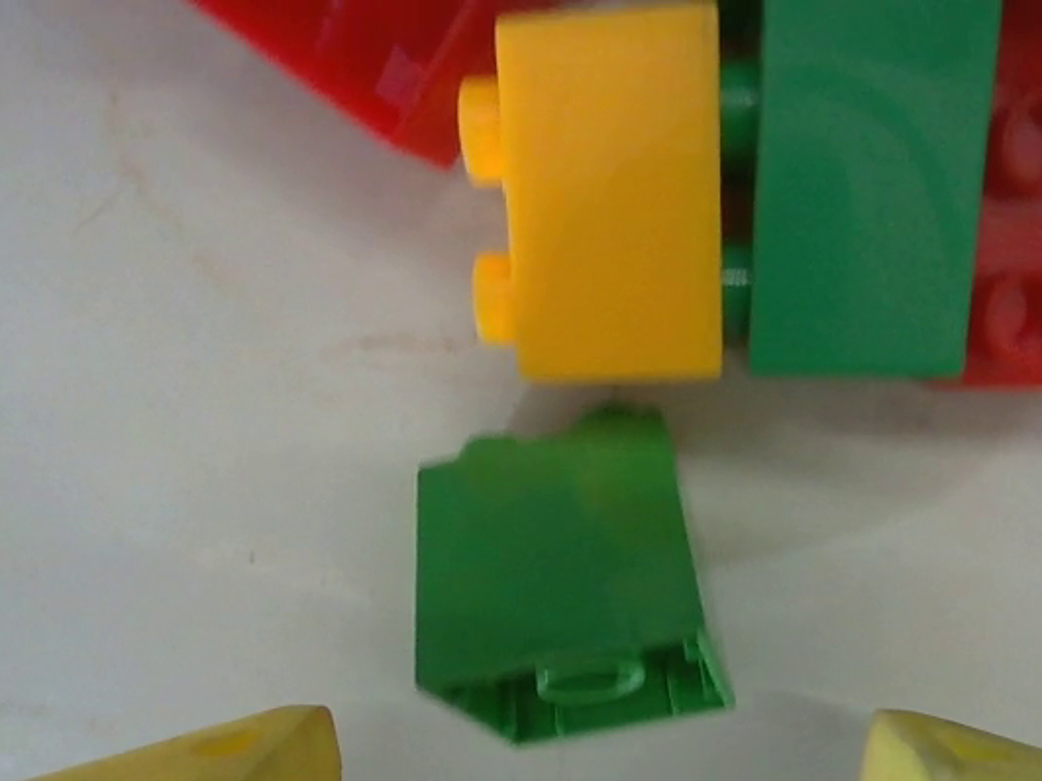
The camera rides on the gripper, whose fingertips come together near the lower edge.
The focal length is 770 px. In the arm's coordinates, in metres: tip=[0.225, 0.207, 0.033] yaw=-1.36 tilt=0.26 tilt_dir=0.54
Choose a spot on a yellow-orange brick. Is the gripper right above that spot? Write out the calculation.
Yellow-orange brick: at (605, 187)
Where the gripper would land: (607, 709)
Gap right in the picture ≈ 0.001 m
Gap up in the picture ≈ 0.062 m
Picture right, in the arm's axes = (cos(yaw), sin(yaw)) = (cos(-1.36), sin(-1.36)) = (0.209, -0.978)
Picture up, in the arm's axes = (-sin(yaw), cos(yaw)) = (0.978, 0.209)
Move = gap right * picture right + gap up * picture up = 0.001 * (0.209, -0.978) + 0.062 * (0.978, 0.209) = (0.061, 0.012) m
Target = tip + move = (0.225, 0.207) + (0.061, 0.012) = (0.286, 0.219) m
Length of the move = sqrt(0.061^2 + 0.012^2) = 0.062 m
Lined up (within 0.02 m)? 0.062 >= 0.02, so no
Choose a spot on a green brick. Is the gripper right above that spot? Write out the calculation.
Green brick: at (556, 589)
Where the gripper would land: (607, 709)
Gap right in the picture ≈ -0.004 m
Gap up in the picture ≈ 0.023 m
Picture right, in the arm's axes = (cos(yaw), sin(yaw)) = (cos(-1.36), sin(-1.36)) = (0.209, -0.978)
Picture up, in the arm's axes = (-sin(yaw), cos(yaw)) = (0.978, 0.209)
Move = gap right * picture right + gap up * picture up = -0.004 * (0.209, -0.978) + 0.023 * (0.978, 0.209) = (0.022, 0.009) m
Target = tip + move = (0.225, 0.207) + (0.022, 0.009) = (0.247, 0.216) m
Length of the move = sqrt(0.022^2 + 0.009^2) = 0.024 m
Lined up (within 0.02 m)? 0.024 >= 0.02, so no
